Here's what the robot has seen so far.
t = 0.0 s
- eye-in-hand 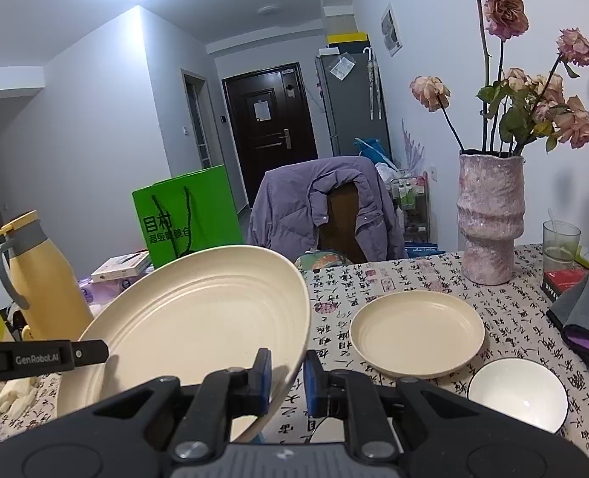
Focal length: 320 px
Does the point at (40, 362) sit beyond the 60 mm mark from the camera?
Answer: yes
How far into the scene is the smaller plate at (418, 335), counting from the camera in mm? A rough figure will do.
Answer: 441 mm
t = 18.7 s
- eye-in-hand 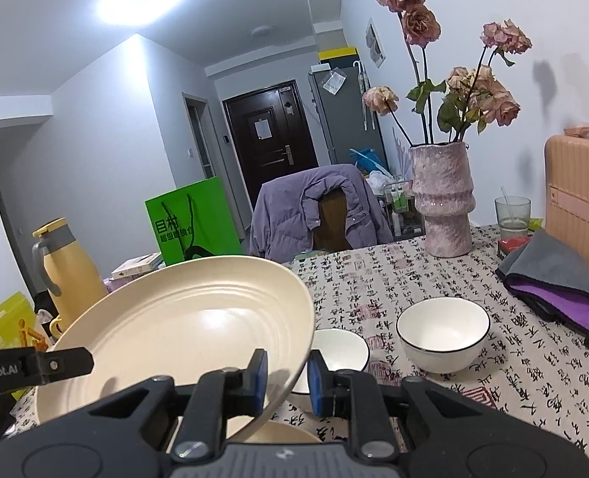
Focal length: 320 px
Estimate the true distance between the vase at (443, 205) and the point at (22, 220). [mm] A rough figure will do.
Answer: 4734 mm
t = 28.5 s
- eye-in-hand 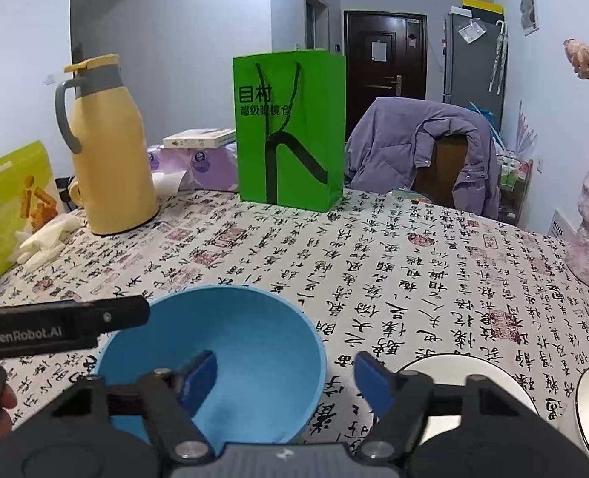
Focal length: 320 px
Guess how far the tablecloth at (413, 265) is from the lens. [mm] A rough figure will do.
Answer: 404 mm
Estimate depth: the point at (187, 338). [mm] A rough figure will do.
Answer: 240 mm
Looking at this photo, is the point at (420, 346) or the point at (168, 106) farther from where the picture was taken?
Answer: the point at (168, 106)
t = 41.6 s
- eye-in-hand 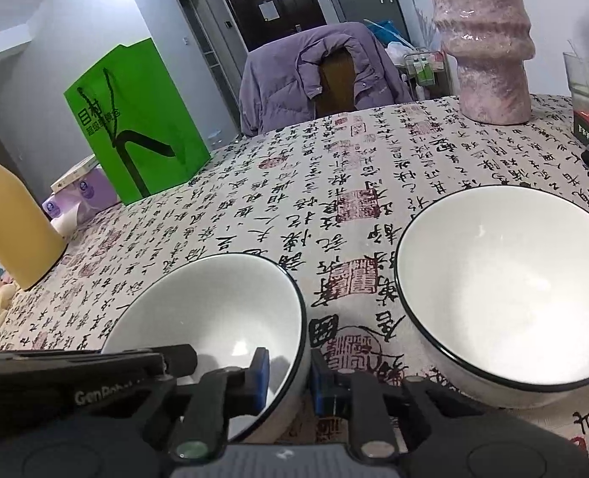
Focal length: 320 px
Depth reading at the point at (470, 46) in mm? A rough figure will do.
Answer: 298 mm
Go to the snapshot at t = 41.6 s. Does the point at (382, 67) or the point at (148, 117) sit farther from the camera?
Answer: the point at (382, 67)
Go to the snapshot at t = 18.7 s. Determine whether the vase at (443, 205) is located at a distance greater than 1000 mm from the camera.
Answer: no
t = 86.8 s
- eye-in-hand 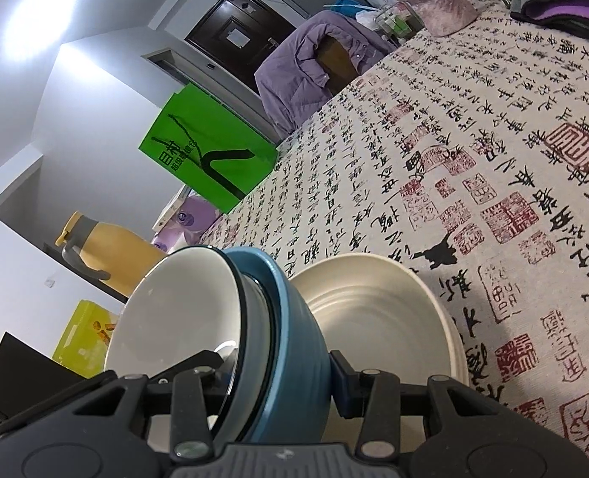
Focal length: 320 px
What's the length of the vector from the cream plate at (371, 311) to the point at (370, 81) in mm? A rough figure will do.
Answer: 545 mm
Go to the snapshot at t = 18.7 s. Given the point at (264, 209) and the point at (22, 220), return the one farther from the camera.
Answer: the point at (22, 220)
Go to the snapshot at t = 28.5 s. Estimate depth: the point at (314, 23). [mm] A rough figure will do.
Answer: 3361 mm
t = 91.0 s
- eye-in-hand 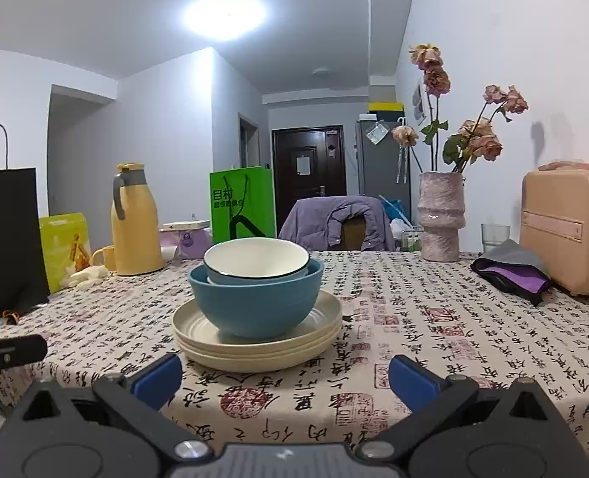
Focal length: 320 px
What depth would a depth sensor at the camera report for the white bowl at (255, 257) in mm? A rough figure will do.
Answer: 382 mm
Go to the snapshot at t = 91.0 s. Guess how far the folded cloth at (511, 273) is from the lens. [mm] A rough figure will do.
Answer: 506 mm
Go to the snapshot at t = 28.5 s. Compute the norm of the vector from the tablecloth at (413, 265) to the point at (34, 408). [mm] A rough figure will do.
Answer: 479 mm
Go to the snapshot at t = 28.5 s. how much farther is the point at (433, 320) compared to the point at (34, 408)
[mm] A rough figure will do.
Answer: 117 mm
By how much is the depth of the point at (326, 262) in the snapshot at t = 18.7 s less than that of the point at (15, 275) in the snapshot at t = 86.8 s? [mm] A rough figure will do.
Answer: 1242 mm
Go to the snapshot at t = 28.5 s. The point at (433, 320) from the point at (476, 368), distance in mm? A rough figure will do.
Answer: 128 mm
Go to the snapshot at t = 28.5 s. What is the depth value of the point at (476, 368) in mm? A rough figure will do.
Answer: 184 mm
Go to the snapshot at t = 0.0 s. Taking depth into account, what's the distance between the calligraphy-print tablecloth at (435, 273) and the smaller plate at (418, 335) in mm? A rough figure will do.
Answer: 218 mm
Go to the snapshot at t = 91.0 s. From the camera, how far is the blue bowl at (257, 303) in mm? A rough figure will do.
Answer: 287 mm
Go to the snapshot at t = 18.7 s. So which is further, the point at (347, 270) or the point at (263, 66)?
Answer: the point at (263, 66)
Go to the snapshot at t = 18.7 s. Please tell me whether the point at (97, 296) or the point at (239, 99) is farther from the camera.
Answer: the point at (239, 99)
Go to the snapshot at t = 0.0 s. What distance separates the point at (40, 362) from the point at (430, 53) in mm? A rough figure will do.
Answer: 1909 mm
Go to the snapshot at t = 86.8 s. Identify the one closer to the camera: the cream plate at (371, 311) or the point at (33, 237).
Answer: the cream plate at (371, 311)
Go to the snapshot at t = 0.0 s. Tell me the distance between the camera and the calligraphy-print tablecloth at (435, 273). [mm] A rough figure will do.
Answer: 616 mm
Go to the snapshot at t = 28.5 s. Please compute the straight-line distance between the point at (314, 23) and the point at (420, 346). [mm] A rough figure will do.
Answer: 4222 mm
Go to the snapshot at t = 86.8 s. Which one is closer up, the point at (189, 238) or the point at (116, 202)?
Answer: the point at (189, 238)
